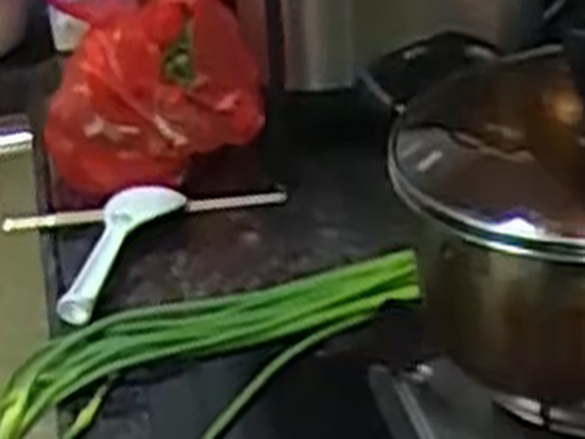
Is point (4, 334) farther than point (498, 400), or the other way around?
point (4, 334)

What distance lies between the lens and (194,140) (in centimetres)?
101.3

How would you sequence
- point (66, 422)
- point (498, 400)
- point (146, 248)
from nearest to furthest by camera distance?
point (498, 400), point (66, 422), point (146, 248)

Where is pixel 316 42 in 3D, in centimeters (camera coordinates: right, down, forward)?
(2.1, -15.5, 112.1)

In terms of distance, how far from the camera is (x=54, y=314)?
0.902 m

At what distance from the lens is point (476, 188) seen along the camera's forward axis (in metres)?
0.733

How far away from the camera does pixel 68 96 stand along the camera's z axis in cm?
105.8

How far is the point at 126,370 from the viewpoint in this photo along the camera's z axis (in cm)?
85.5

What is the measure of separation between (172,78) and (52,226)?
0.516ft

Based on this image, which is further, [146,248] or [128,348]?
[146,248]

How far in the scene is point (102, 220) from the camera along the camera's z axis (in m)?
0.982

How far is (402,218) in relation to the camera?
926mm

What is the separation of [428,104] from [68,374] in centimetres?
31.2

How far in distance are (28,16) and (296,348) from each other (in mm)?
679

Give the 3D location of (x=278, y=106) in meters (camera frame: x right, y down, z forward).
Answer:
(-0.012, -0.096, 1.082)

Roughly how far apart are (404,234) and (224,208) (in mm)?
164

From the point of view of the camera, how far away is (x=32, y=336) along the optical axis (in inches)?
56.02

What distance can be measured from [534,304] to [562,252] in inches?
1.91

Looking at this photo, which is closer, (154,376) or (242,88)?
(154,376)

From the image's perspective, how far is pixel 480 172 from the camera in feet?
2.363

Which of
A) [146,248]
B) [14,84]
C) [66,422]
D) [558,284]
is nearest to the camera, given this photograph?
[558,284]

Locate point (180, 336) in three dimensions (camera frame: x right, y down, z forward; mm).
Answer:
(-77, 81, 878)

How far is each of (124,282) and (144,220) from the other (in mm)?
50
